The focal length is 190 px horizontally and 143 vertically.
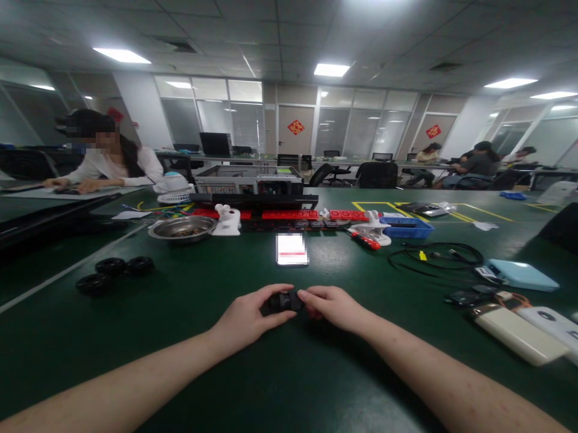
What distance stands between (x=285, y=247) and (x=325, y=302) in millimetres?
266

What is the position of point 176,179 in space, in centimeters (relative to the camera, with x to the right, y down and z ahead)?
(-48.8, -21.5, 85.8)

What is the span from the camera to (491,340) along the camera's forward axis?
0.886 ft

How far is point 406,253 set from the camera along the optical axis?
1.615 feet

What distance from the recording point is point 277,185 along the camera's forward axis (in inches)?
37.37

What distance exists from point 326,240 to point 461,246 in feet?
1.320

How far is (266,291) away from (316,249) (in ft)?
0.883

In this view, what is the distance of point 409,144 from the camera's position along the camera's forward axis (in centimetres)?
565.8

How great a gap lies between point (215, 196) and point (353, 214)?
0.553m

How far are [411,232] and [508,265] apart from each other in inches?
8.94

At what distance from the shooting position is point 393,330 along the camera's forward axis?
0.717ft

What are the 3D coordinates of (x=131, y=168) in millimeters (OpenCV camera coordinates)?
(-1001, -407, 1277)

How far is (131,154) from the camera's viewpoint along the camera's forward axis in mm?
1277

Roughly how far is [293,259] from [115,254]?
44.6 centimetres

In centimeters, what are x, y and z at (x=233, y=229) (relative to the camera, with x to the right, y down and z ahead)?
(-16.9, 5.4, 59.2)

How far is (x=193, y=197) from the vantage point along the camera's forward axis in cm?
61.0

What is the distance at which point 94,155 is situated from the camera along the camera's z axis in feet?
4.206

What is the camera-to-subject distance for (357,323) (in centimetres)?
22.8
